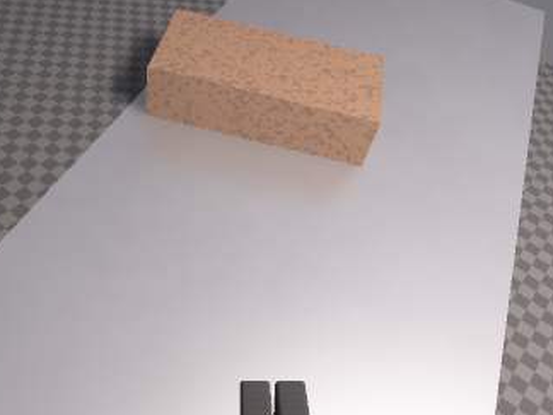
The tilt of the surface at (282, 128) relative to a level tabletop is 90 degrees.
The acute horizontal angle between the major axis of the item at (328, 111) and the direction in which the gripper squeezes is 11 degrees.
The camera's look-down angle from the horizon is 48 degrees.
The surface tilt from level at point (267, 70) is 0 degrees.
